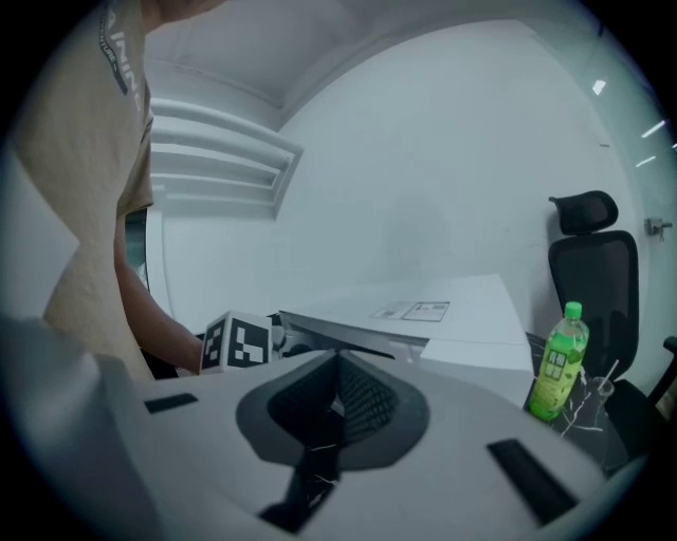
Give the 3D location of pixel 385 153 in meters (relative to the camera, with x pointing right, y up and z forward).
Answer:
(0.244, 0.620, 0.726)

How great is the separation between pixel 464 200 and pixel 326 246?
0.816m

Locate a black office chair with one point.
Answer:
(592, 264)

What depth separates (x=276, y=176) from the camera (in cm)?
132.3

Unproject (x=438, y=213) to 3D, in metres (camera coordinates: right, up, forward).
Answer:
(0.443, 0.250, 0.630)

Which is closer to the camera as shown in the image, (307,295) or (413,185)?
(413,185)

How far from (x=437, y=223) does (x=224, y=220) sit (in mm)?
1397

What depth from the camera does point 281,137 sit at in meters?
0.919

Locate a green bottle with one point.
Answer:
(555, 364)

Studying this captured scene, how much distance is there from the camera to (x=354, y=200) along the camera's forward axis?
876 millimetres

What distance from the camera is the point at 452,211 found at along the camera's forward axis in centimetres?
59.4

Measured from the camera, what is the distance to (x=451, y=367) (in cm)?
8.7

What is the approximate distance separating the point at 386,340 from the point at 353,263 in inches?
30.90

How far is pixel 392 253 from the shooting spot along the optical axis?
786 millimetres

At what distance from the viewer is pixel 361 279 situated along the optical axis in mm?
920

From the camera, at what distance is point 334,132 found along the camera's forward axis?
889mm

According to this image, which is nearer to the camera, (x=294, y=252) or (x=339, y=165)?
(x=339, y=165)

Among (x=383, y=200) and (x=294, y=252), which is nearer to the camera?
(x=383, y=200)

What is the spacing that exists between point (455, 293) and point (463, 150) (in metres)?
0.736
